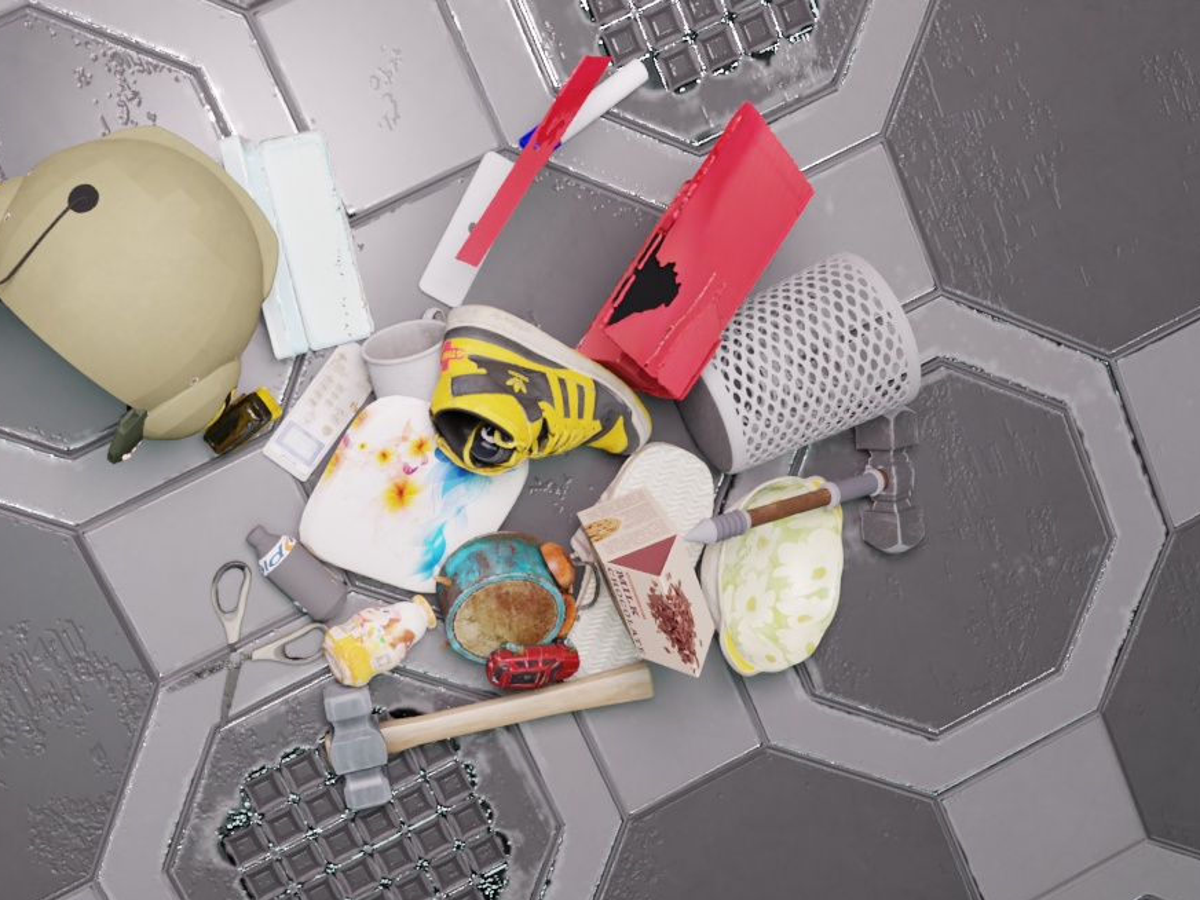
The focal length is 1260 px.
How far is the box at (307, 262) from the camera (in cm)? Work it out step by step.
Edge pixels: (268, 139), (323, 350)
Real size across the view ~ 19.6 cm
Size in pixels = sqrt((323 - 268)**2 + (350 - 139)**2) = 218 px
Distance = focal length * real size / size in pixels = 1260 * 19.6 / 218 = 113.3 cm
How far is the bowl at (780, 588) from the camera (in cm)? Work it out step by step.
Edge pixels: (774, 478), (773, 672)
Real size across the view ~ 19.1 cm
Size in pixels = sqrt((774 - 773)**2 + (672 - 478)**2) = 194 px
Distance = focal length * real size / size in pixels = 1260 * 19.1 / 194 = 124.1 cm
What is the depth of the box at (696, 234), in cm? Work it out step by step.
Edge pixels: (775, 134), (621, 379)
Real size across the view ~ 24.0 cm
Size in pixels = sqrt((775 - 621)**2 + (379 - 134)**2) = 289 px
Distance = focal length * real size / size in pixels = 1260 * 24.0 / 289 = 104.6 cm
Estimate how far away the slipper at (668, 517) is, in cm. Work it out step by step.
Edge pixels: (657, 442), (656, 664)
Real size across the view ~ 21.8 cm
Size in pixels = sqrt((657 - 656)**2 + (664 - 442)**2) = 222 px
Distance = focal length * real size / size in pixels = 1260 * 21.8 / 222 = 123.7 cm
